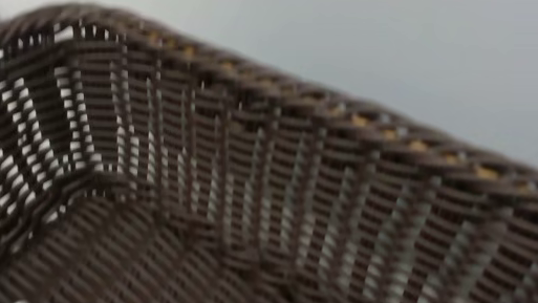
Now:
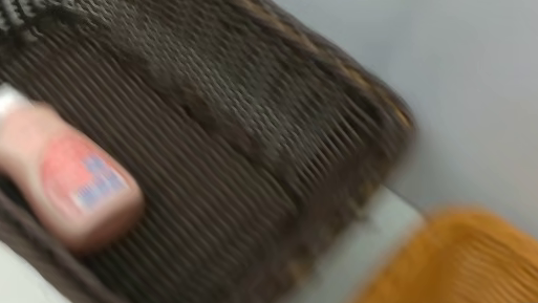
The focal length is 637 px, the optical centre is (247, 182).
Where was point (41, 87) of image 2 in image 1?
[68, 288]
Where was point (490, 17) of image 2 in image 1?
out of view
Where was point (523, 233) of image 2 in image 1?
out of view
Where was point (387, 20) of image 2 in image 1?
out of view
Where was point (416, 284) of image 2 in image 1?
out of view
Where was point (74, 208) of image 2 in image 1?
out of view
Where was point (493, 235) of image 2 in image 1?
out of view
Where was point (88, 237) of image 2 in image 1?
out of view
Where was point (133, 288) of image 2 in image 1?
out of view
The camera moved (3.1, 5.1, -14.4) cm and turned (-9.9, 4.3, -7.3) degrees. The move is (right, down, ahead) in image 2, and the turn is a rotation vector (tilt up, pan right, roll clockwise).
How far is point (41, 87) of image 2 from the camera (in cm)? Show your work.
In image 1: (68, 288)
Lens distortion: small
Corrected for the turn = (68, 288) rotated by (9.9, -4.3, 7.3) degrees = (12, 152)
Disparity in y = 152 - 87 = 65 px
Pixels from centre = 152 - 182 = -30 px
Depth = (focal length * move down - pixels from centre * move ahead) / disparity = (637 * 5.1 - (-30) * (-14.4)) / 65 = (3248.7 - 432) / 65 = 2816.7 / 65 = 43.3 cm
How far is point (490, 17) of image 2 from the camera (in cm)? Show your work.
In image 1: out of view, so can't triangulate
Depth ≈ 31.4 cm
